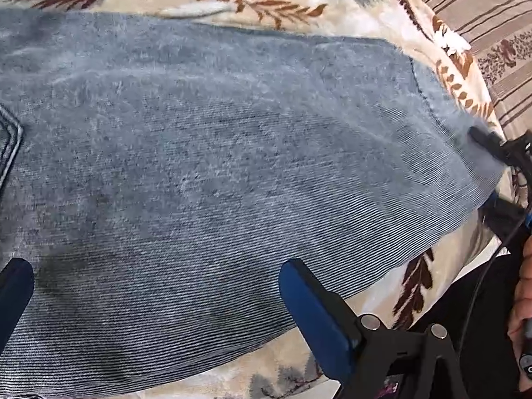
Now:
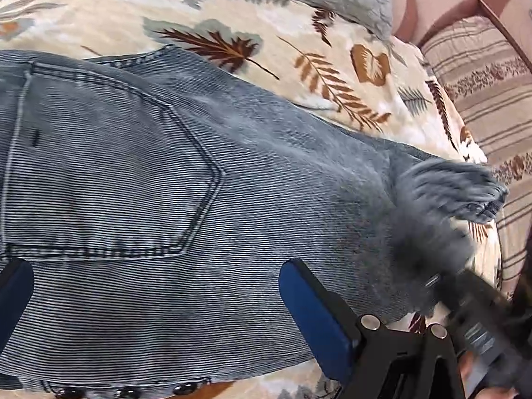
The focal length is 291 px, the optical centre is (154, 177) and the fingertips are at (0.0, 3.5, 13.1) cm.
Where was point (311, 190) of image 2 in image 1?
[164, 116]
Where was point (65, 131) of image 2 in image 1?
out of view
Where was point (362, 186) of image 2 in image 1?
[268, 93]
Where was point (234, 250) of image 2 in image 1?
[46, 228]
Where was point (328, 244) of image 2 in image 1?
[211, 191]
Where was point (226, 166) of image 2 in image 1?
[26, 119]
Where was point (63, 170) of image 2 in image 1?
out of view
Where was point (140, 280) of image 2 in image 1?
out of view
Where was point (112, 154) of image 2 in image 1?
out of view
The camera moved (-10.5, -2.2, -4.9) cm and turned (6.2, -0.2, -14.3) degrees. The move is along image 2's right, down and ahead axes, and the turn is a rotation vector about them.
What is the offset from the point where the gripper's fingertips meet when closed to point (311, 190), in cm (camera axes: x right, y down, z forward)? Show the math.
In image 1: (164, 116)
Lens distortion: too large to triangulate
Depth by eye ≈ 19.5 cm
Right of the camera ≈ 11.8 cm
Down from the camera ≈ 0.9 cm
Offset = (right, down, depth) − fingertips = (11.8, 0.9, 19.5) − (0.0, 3.5, 13.1) = (11.8, -2.6, 6.4) cm
Between the fingers? no
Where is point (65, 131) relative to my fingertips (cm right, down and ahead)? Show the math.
In image 1: out of view, so can't triangulate
Depth by eye ≈ 14.5 cm
Right of the camera ≈ -4.7 cm
Down from the camera ≈ -2.4 cm
Offset = (right, down, depth) − fingertips = (-4.7, -2.4, 14.5) − (0.0, 3.5, 13.1) = (-4.7, -5.9, 1.4) cm
Between the fingers? no
